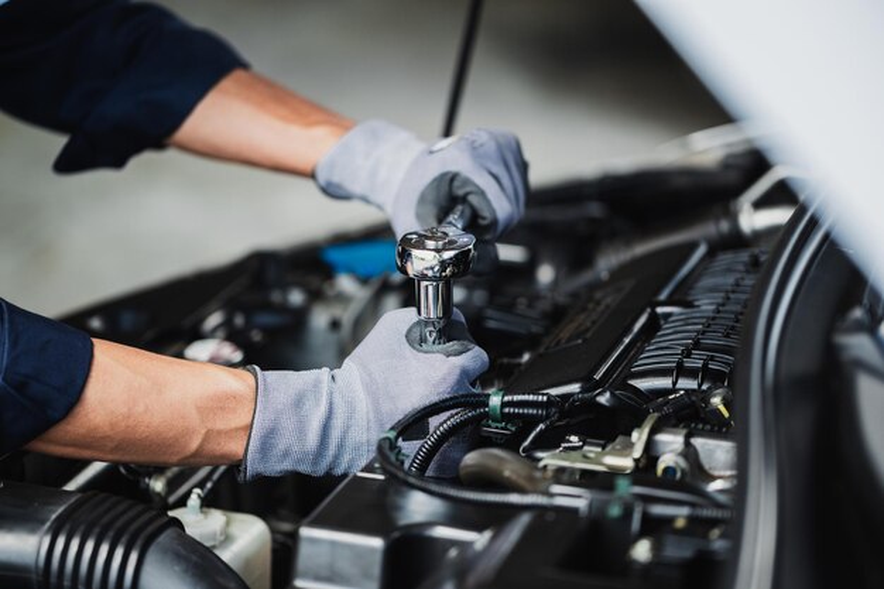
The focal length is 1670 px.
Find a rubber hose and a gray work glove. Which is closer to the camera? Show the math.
Rubber hose: at (470, 495), depth ~ 103.5 cm
Gray work glove: at (353, 399), depth ~ 126.2 cm
Comparison: 103.5 < 126.2
Answer: rubber hose
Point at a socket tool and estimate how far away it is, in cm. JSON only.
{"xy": [437, 269], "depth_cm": 120.5}
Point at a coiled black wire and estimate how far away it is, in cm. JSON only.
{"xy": [470, 420], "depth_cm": 115.8}
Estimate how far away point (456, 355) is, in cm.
125.3
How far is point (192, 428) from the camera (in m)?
1.238
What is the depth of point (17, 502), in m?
1.157
